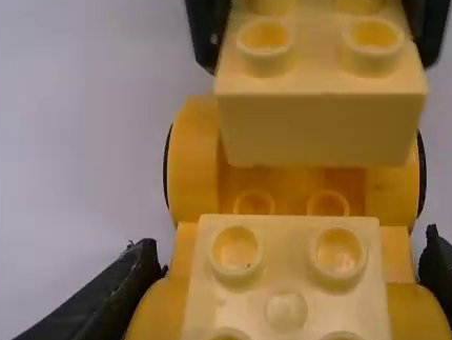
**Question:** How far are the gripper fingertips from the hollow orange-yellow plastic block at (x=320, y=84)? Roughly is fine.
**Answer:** 5 centimeters

